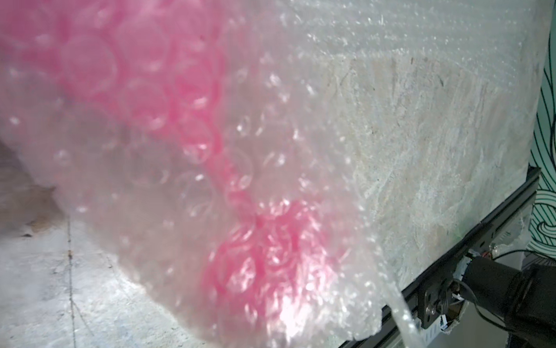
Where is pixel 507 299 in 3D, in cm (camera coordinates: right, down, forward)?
(28.0, 14.5, 31.8)

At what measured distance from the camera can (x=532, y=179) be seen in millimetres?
507

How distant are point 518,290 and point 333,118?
32.3cm

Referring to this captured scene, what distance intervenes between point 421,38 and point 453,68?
0.07m

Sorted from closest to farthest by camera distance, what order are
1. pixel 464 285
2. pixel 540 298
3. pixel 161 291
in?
pixel 161 291 < pixel 540 298 < pixel 464 285

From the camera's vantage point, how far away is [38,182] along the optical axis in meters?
0.12

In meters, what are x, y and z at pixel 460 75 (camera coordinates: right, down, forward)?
(0.195, -0.097, 0.297)

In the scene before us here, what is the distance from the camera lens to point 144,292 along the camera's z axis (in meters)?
0.15

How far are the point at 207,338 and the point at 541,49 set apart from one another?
22.14 inches

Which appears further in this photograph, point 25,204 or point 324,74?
point 324,74

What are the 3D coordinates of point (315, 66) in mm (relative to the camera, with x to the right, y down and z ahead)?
(25, -68, 188)

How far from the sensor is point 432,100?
277 millimetres

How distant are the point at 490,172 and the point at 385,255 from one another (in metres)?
0.24

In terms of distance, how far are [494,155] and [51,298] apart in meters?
0.51

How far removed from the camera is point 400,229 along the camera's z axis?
0.946 ft

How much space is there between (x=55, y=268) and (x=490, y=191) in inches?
20.18

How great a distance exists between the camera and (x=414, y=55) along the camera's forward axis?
9.68 inches

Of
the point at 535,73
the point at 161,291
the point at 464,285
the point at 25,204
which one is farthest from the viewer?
the point at 535,73

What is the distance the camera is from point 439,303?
345 millimetres

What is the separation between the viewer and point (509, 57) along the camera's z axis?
35.2 cm

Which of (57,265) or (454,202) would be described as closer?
(57,265)

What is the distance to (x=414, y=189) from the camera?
0.947ft

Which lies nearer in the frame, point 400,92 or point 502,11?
point 400,92
